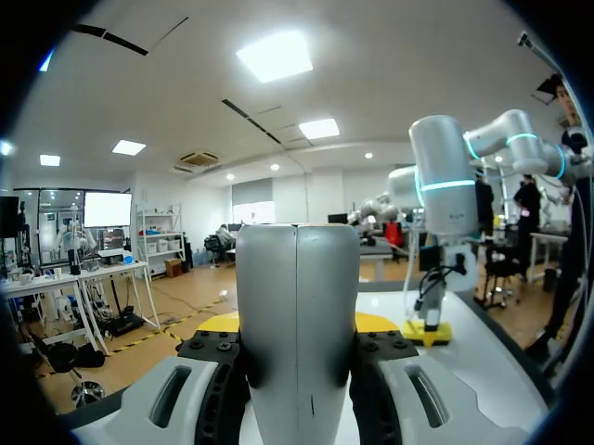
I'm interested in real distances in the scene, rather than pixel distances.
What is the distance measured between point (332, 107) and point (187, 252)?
183.43 inches

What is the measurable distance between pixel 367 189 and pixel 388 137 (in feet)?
5.585

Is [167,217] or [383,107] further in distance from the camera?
[167,217]

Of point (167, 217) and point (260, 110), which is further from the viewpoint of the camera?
point (167, 217)

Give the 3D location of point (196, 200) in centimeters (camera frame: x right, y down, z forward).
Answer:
(-295.8, -80.7, 493.5)

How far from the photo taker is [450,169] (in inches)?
8.49

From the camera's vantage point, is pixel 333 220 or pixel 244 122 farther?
pixel 333 220

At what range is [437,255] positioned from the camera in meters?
0.261

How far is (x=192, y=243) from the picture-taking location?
477.2 cm

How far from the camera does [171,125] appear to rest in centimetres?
216.1

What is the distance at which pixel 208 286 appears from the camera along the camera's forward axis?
309.0cm

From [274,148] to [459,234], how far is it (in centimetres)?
407.2

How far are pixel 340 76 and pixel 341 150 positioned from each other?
7.350 feet

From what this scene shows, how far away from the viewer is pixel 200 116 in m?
2.178

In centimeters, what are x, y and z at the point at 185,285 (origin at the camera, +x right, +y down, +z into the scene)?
(-218.6, 104.9, 312.9)

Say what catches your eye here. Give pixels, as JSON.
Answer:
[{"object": "grey probe", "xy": [297, 288]}]

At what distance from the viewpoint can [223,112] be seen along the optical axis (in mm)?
2227

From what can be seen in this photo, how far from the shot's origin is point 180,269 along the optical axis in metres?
3.916
